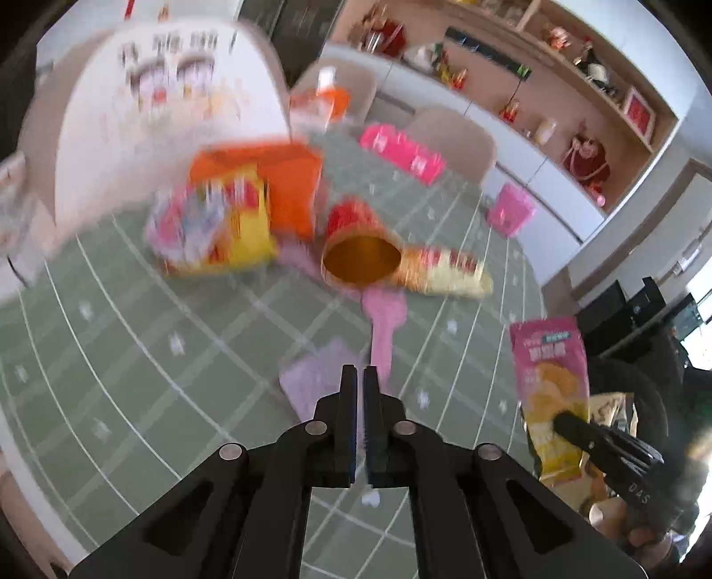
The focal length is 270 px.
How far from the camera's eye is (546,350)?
163 millimetres

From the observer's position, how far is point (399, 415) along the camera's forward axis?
0.277ft

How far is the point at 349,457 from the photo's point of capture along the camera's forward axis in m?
0.07

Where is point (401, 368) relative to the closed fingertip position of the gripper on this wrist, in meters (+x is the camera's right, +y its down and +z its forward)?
(0.040, 0.026, 0.110)

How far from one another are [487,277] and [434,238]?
0.11 metres

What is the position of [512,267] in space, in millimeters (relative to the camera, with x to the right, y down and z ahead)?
(284, -61, 444)

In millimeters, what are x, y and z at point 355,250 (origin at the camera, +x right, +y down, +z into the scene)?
(-2, -46, 243)

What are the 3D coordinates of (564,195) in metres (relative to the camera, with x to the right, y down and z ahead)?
(0.938, -0.482, 0.915)

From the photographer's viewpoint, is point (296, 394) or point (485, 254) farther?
point (485, 254)

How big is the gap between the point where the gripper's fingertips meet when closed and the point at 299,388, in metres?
0.09

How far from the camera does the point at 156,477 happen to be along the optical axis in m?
0.12

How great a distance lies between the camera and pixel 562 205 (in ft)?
3.09

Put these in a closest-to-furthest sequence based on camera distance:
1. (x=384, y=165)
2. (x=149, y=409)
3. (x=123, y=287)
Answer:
1. (x=149, y=409)
2. (x=123, y=287)
3. (x=384, y=165)

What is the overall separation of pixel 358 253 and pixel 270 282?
0.08m

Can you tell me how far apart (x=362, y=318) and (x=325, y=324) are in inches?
1.47

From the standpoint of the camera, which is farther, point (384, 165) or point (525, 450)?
point (384, 165)

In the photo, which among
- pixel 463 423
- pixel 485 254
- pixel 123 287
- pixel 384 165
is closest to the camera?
pixel 123 287

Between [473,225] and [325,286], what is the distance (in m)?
0.35

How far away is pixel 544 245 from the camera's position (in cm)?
110.3

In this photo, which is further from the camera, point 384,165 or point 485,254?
point 384,165

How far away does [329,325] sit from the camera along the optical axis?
239mm

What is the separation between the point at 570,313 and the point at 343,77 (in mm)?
2706

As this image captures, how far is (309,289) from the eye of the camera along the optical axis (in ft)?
0.83

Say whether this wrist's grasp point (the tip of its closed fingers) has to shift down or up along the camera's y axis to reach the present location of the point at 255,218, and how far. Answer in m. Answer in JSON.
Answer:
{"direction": "up", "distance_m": 0.094}

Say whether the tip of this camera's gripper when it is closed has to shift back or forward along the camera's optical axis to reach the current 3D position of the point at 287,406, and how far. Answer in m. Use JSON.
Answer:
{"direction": "forward", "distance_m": 0.056}

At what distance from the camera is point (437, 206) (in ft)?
1.50

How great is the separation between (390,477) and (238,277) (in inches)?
8.47
